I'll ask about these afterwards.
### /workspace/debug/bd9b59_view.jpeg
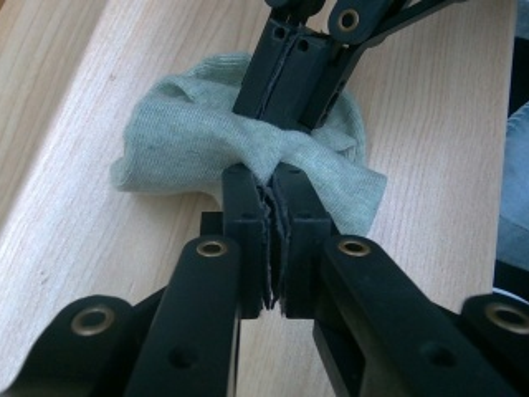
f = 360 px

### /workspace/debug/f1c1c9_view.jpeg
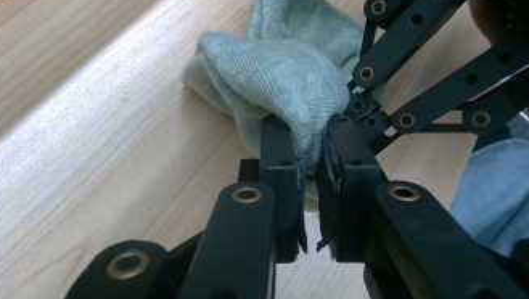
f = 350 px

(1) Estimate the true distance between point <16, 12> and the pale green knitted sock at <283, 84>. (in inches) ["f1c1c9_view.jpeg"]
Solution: 5.0 in
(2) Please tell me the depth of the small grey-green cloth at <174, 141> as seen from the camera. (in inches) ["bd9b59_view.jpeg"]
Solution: 3.3 in
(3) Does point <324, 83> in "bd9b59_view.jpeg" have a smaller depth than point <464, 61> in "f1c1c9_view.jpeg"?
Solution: Yes
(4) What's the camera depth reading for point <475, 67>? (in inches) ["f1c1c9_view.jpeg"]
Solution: 4.1 in
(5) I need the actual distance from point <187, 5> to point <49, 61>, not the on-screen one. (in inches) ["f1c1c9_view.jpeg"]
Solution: 2.6 in
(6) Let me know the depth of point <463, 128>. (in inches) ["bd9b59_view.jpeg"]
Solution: 5.9 in
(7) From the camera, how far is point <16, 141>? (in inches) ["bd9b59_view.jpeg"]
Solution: 5.2 in
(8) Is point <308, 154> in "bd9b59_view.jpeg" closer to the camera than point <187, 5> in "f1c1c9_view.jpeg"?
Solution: Yes
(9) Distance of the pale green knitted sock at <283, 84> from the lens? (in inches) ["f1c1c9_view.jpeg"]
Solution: 3.5 in
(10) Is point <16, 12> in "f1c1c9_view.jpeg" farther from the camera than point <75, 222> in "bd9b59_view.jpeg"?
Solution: Yes
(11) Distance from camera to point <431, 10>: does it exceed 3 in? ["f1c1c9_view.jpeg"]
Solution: Yes
